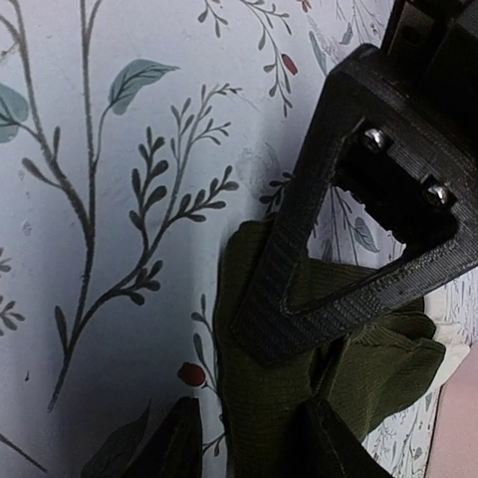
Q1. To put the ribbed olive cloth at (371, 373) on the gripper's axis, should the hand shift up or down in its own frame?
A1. down

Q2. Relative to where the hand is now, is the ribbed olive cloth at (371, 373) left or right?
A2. right

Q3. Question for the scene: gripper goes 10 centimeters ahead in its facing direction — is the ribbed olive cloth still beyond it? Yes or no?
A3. no

